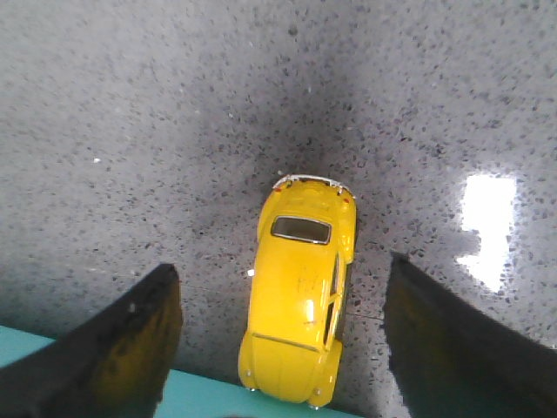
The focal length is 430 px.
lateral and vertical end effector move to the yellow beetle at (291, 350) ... 6 mm right and 48 mm down
